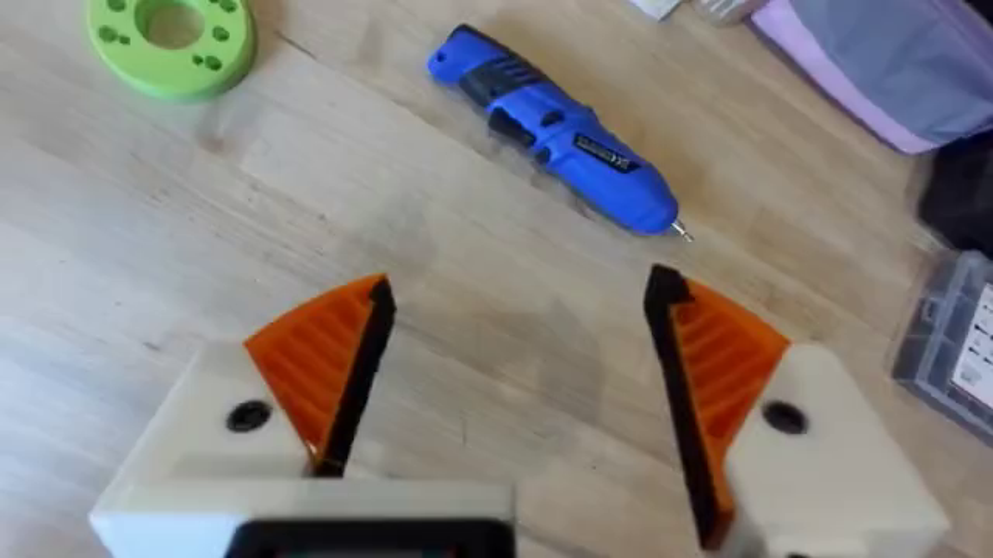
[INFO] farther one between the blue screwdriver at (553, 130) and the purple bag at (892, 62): the purple bag
